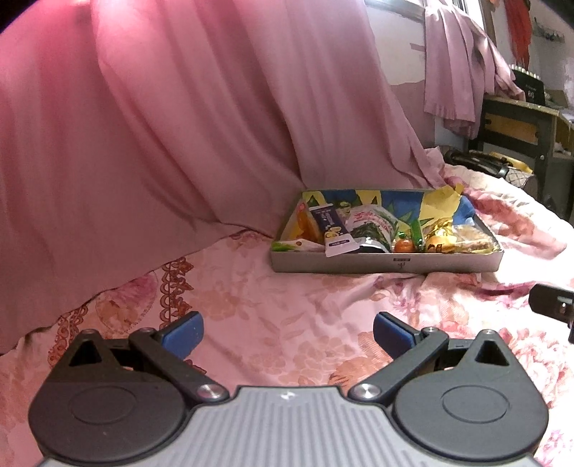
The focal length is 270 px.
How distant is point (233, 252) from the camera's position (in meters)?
0.43

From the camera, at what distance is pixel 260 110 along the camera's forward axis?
49.4 cm

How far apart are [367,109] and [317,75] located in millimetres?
138

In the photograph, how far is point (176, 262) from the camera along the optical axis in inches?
15.75

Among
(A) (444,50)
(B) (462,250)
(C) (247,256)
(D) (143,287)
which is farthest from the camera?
(A) (444,50)

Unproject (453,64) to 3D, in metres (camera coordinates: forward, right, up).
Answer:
(0.560, 0.516, 0.579)

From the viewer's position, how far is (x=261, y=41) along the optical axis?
0.39 m

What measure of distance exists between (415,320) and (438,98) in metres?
0.76

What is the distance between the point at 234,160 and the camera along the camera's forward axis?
19.47 inches

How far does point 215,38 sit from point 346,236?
0.46 meters

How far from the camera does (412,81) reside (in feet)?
2.07

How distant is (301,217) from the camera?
41.6 centimetres

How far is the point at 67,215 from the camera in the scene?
0.37 m

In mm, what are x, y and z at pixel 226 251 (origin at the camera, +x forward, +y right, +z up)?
(430, -102, -4)

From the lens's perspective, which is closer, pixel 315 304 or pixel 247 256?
pixel 315 304

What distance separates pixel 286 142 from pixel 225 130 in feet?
0.46

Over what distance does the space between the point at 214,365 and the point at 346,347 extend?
0.455 feet

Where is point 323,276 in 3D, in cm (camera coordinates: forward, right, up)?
(36.8, 4.8, -3.8)

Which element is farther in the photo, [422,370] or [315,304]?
[315,304]

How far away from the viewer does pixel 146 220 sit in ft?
1.51

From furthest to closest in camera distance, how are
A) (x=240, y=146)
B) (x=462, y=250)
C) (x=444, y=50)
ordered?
(x=444, y=50) → (x=240, y=146) → (x=462, y=250)

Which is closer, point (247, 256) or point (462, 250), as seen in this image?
point (462, 250)

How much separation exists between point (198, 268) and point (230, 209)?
0.17 meters
